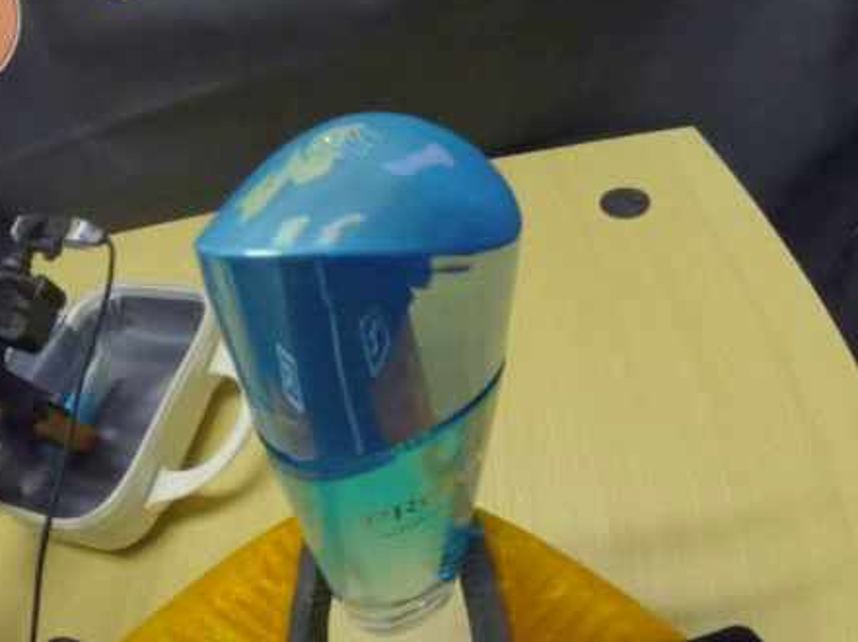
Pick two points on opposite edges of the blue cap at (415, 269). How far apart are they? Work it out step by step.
Physical size ≈ 3.7 cm
Edge pixels: (228, 338), (517, 233)
Apparent size = √((517 - 228)² + (338 - 233)²) = 307 px
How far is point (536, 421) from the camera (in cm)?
43.8
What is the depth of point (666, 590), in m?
0.289
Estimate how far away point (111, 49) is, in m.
0.735
